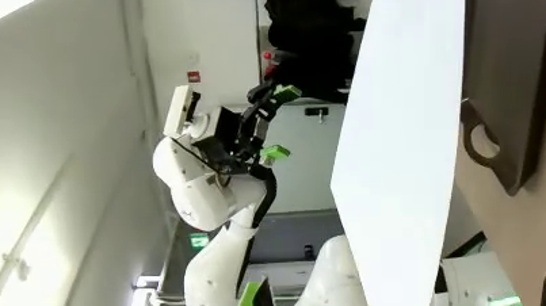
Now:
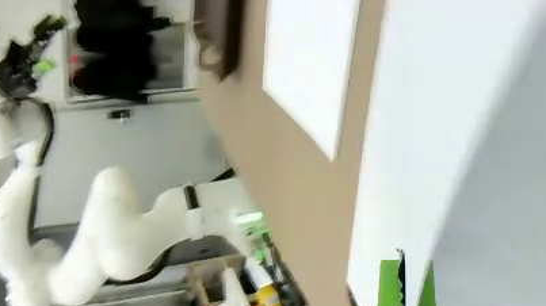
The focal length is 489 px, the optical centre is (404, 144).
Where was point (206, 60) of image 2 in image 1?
[478, 147]
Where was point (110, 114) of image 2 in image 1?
[306, 111]
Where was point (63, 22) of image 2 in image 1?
[292, 93]
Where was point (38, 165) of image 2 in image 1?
[253, 227]
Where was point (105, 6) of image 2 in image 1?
[299, 6]
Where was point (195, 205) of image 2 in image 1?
[444, 288]
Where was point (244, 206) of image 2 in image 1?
[500, 290]
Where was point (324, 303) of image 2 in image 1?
out of view
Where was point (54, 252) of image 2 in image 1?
out of view
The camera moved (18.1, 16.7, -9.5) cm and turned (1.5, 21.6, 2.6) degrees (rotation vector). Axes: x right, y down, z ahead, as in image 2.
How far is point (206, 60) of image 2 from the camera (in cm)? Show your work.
Same point in image 1: (478, 147)
Lens distortion: too large to triangulate
Estimated depth ≈ 78.5 cm
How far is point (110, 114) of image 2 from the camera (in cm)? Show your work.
Same point in image 1: (306, 111)
Lens distortion: too large to triangulate
Estimated depth ≈ 385.7 cm
